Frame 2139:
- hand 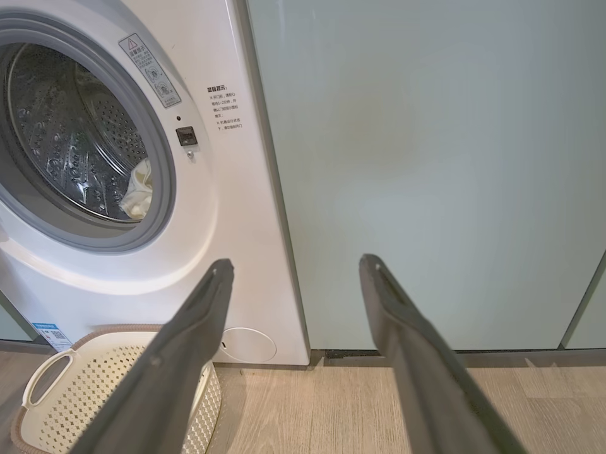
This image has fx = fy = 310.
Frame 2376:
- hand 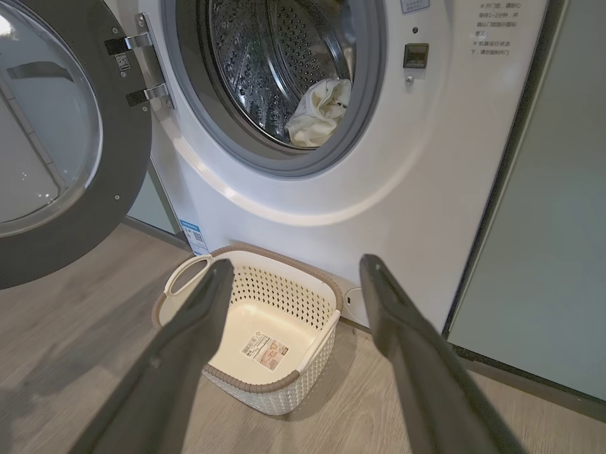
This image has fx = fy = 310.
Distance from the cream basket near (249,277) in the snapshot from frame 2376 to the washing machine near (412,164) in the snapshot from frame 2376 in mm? 419
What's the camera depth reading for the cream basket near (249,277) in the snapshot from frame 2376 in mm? 641
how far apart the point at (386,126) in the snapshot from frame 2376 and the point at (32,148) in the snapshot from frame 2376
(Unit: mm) 465
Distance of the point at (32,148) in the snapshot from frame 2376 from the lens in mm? 401
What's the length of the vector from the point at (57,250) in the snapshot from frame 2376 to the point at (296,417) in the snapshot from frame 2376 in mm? 456
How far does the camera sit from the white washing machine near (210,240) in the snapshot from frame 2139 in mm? 442
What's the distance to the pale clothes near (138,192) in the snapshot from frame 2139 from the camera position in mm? 580
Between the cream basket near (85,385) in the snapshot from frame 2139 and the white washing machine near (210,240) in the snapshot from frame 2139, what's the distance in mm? 410
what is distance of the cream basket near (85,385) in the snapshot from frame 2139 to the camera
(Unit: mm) 559
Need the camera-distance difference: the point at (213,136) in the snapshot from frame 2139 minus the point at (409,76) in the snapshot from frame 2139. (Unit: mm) 46
